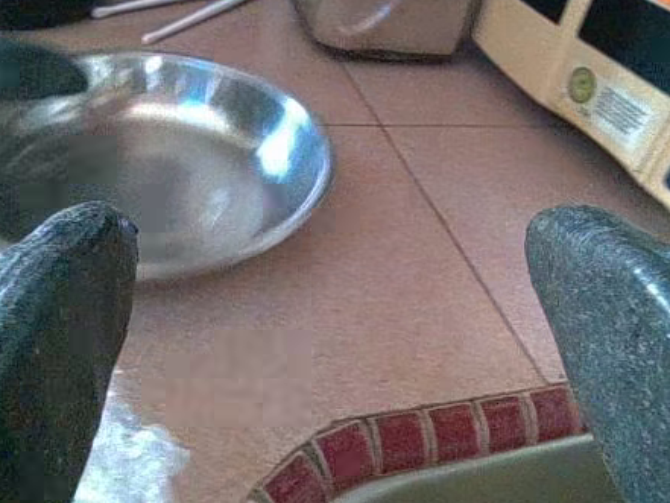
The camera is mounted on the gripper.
lens-to-pixel (x=345, y=366) distance (cm) = 22.0
pixel (x=649, y=43) camera depth (cm) = 28.0
depth reading for pixel (x=184, y=438) (cm) = 18.8
point-to-point distance pixel (x=649, y=43)–pixel (x=345, y=366) (cm) = 21.0
farther from lens, pixel (x=37, y=403) or pixel (x=184, y=360) = pixel (x=184, y=360)
